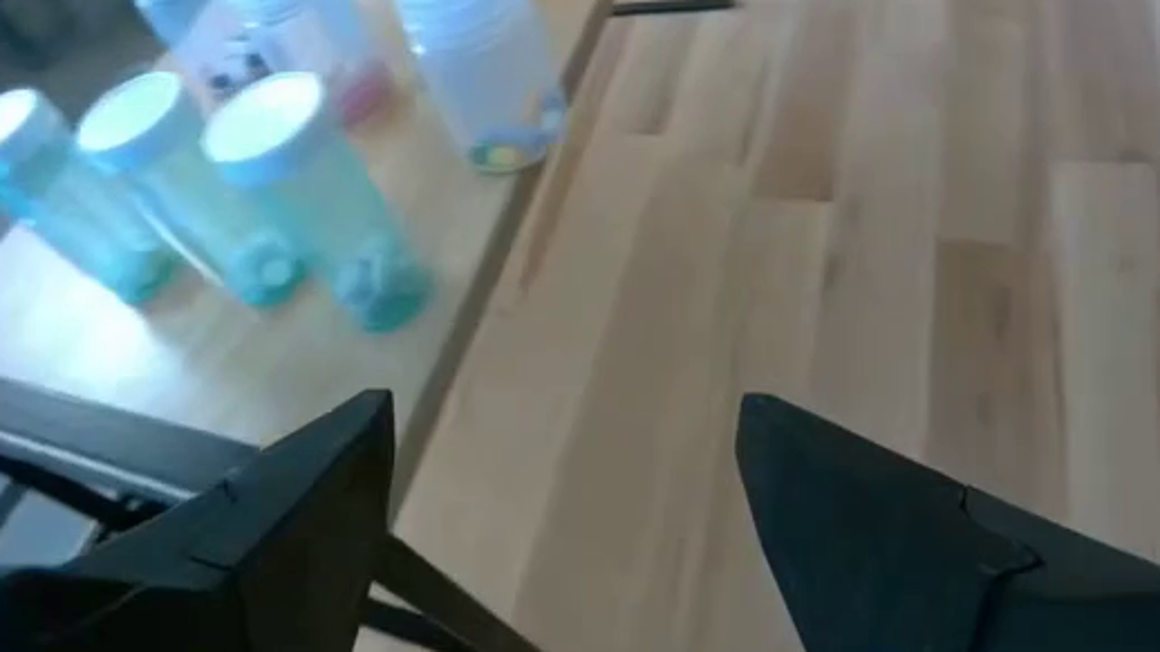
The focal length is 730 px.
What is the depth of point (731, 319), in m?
0.325
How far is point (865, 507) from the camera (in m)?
0.075
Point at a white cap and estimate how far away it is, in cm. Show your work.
Location: (139, 124)
Edge pixels: (80, 149), (189, 97)
Size in pixels = √((189 - 80)² + (149 - 97)²) = 121 px
Physical size ≈ 2.6 cm
Depth = focal length · physical size / size in pixels = 730 · 2.6 / 121 = 15.7 cm
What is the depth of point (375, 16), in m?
0.279
